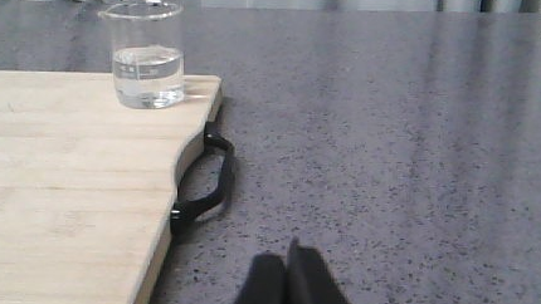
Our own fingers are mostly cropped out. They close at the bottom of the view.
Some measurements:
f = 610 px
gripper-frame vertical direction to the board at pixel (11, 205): down
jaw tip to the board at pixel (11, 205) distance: 0.21 metres
